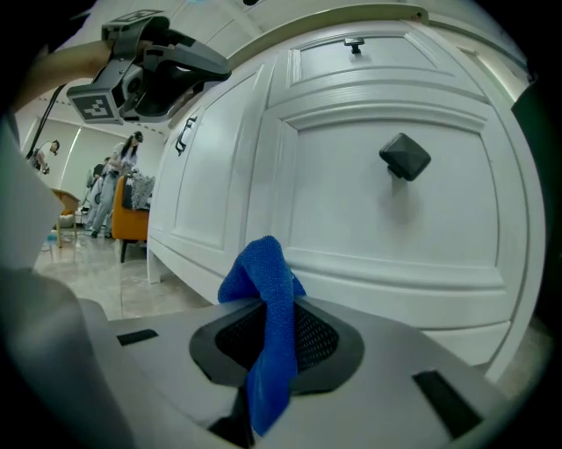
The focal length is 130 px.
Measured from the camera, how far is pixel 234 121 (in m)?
0.18

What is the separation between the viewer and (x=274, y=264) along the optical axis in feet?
0.31

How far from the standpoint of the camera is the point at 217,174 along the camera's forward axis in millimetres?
189

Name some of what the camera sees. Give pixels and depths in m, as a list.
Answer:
- cloth (270, 325): 0.084 m

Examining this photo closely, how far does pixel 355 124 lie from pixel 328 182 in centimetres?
6.5

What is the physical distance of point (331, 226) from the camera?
103mm

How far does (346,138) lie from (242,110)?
0.619 ft

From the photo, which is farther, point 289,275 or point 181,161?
point 181,161

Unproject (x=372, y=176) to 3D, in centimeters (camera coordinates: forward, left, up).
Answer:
(8.9, -7.2, 4.2)

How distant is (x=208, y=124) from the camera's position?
242 mm

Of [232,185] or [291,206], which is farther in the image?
[232,185]

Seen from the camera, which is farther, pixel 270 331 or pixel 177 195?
pixel 177 195

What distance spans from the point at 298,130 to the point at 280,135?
0.02 metres

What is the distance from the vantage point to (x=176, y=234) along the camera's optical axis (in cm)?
25.7

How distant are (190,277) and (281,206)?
0.701 feet

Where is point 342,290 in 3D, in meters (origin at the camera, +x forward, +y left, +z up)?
(0.090, -0.047, -0.046)

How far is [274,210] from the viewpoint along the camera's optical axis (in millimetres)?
124

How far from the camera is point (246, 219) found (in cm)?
14.0
